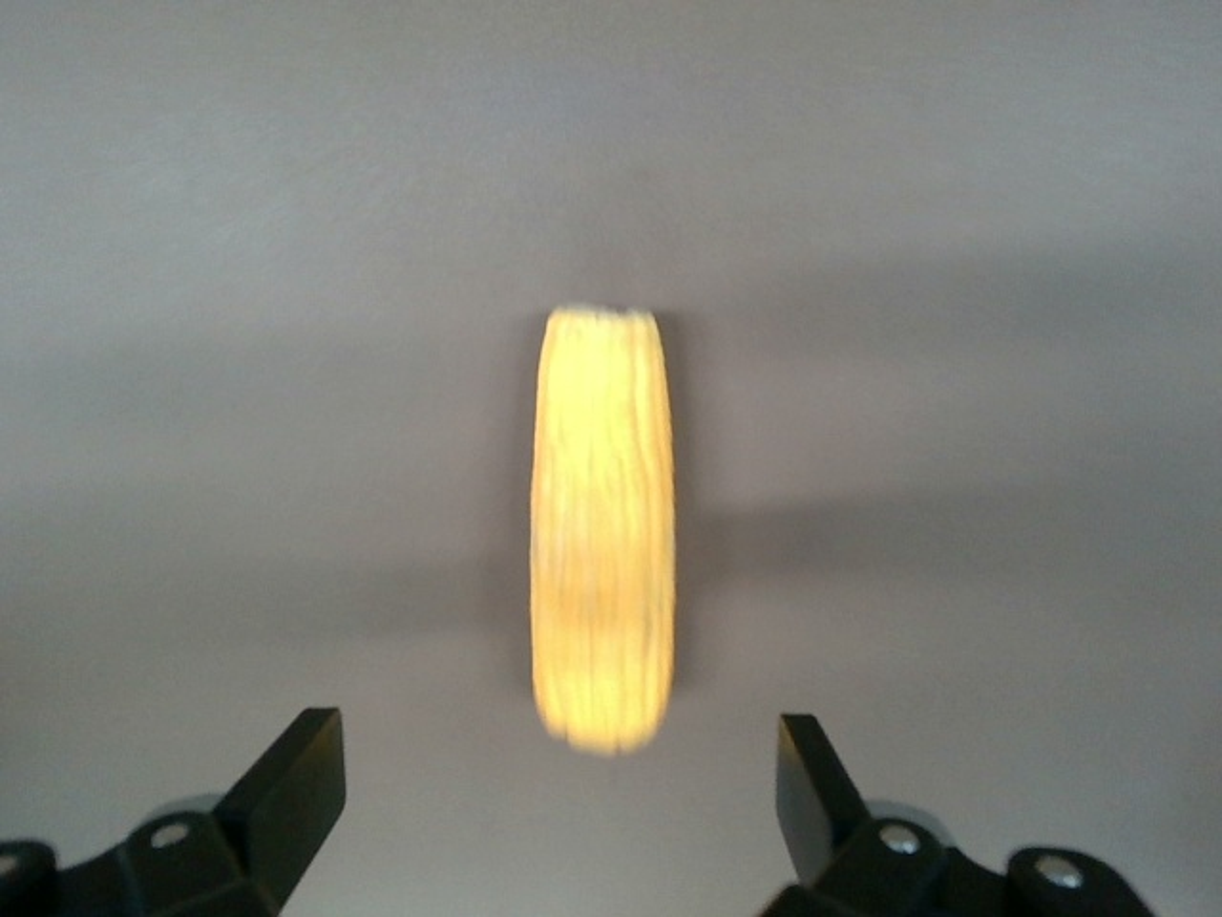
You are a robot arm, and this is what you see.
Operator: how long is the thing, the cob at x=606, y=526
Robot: ~157 mm
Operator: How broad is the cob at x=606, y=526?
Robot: ~48 mm
